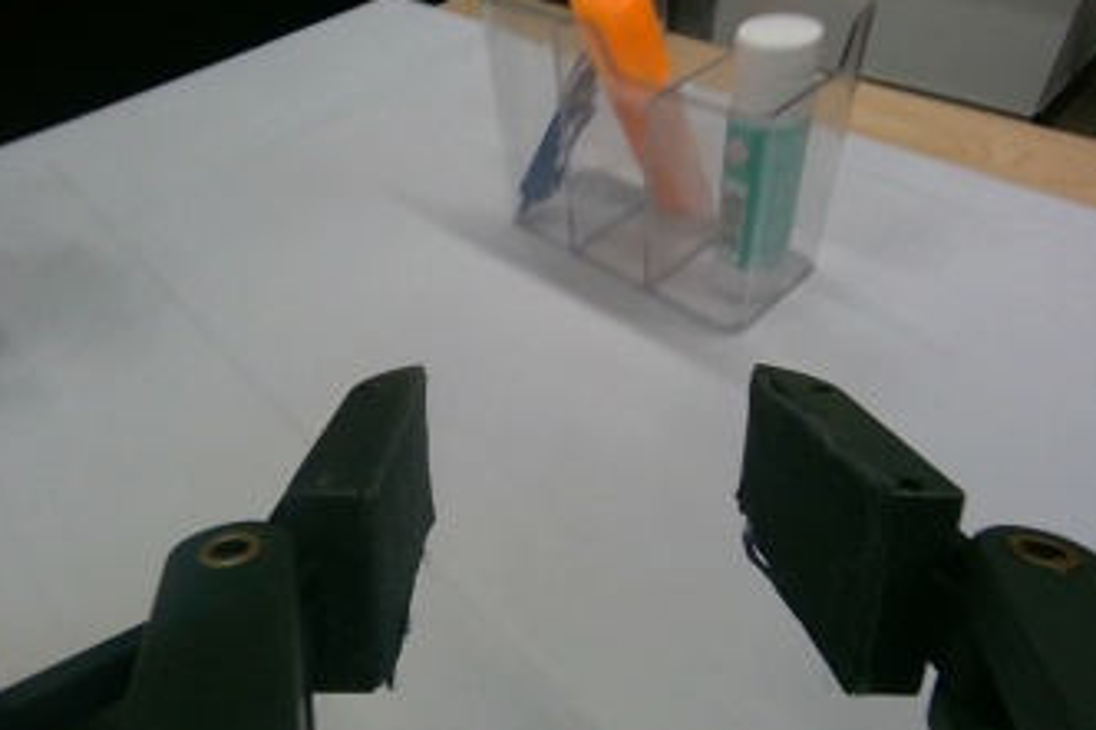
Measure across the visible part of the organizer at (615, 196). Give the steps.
True span: about 10.4 cm
Edge pixels: (675, 305), (678, 37)
Apparent span = sqrt((678 - 675)^2 + (305 - 37)^2) = 268 px
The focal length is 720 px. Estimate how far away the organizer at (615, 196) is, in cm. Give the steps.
Distance from the camera = focal length * true span / apparent span = 720 * 10.4 / 268 = 27.9 cm
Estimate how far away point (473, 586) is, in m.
0.206
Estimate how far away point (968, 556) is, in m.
0.068
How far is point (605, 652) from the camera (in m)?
0.189
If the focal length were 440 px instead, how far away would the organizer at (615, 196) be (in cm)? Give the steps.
Distance from the camera = focal length * true span / apparent span = 440 * 10.4 / 268 = 17.1 cm
